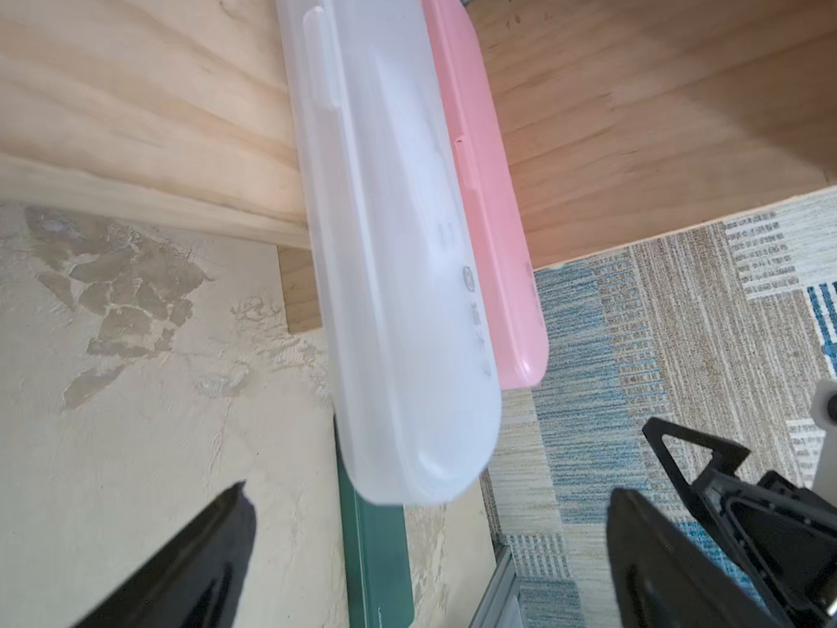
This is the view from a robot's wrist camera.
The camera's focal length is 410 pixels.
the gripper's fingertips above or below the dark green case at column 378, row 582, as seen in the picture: above
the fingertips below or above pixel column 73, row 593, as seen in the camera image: above
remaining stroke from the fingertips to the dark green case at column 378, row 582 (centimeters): 15
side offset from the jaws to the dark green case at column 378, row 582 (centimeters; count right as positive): -5
